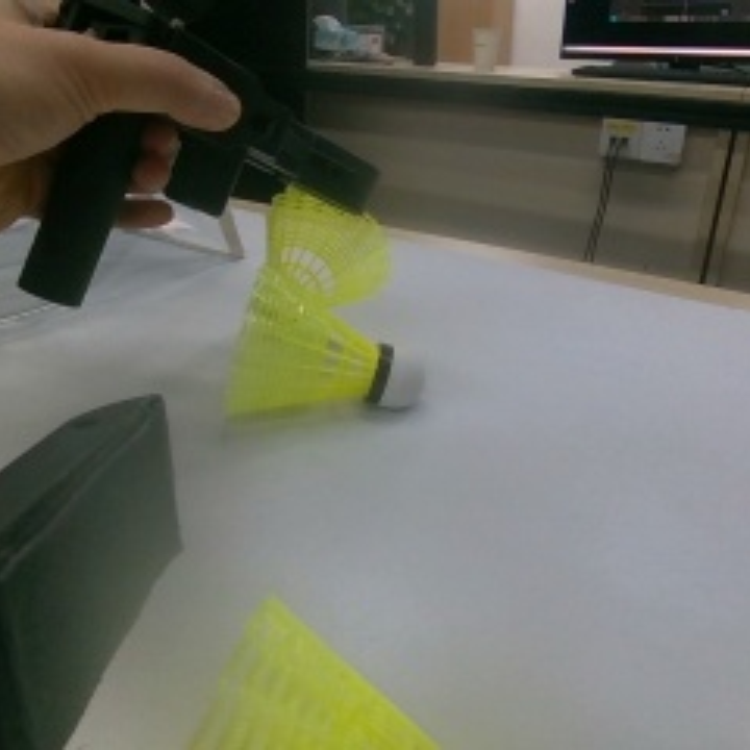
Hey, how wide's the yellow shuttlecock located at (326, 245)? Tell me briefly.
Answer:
I'd put it at 3.8 centimeters.
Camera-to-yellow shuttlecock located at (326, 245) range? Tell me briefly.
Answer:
That's 30.4 centimeters.
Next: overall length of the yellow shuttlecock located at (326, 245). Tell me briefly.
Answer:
Probably 6.2 centimeters.
